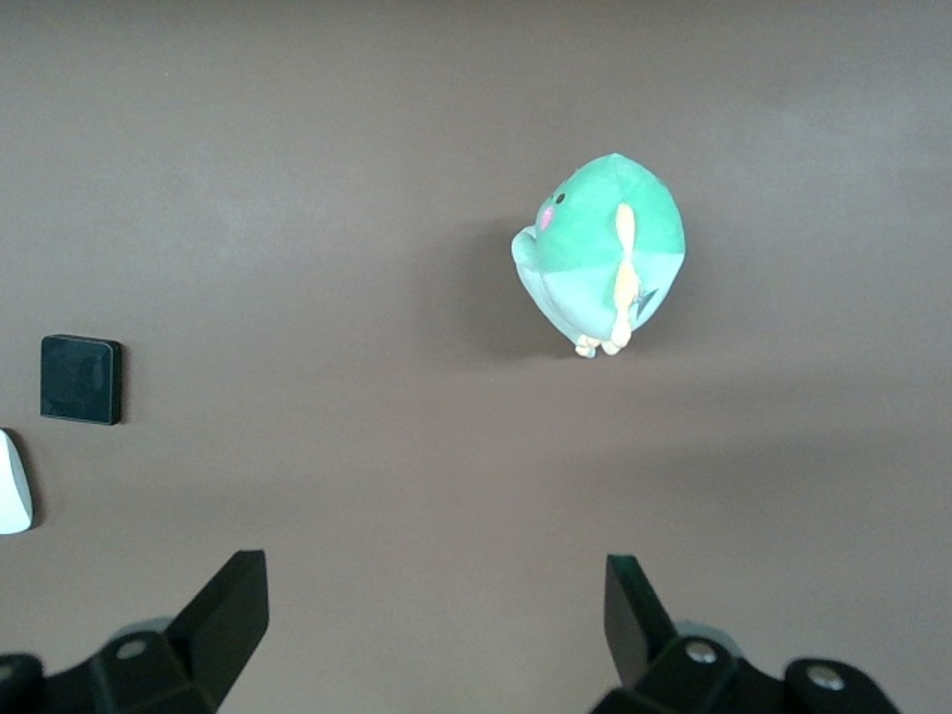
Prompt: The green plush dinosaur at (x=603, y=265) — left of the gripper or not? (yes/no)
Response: no

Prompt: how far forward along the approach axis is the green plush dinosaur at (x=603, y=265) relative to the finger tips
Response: 228 millimetres

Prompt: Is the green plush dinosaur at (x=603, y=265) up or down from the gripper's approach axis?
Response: up

